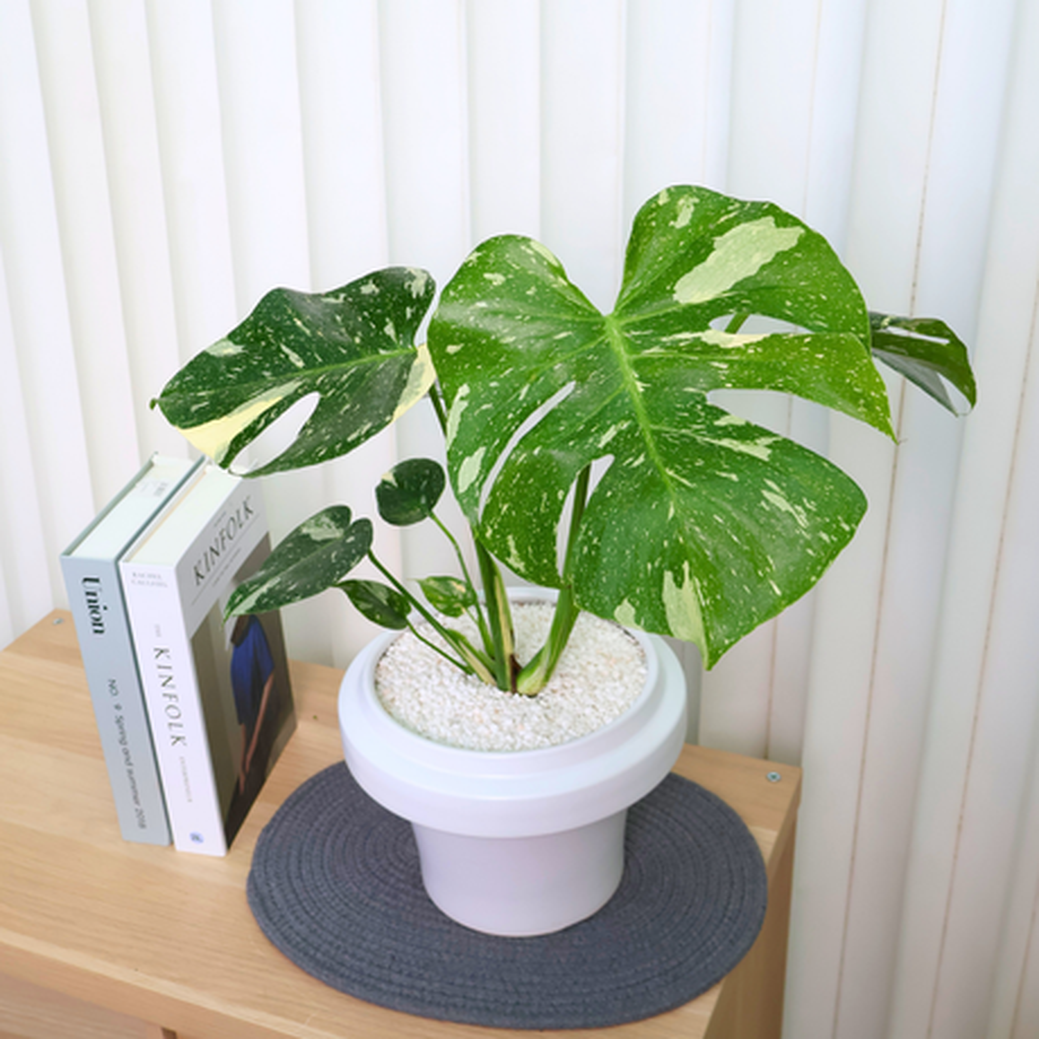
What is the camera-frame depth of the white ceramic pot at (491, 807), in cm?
66.0
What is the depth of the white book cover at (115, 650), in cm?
77.1
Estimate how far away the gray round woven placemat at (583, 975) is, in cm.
71.8
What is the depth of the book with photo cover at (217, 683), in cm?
78.6
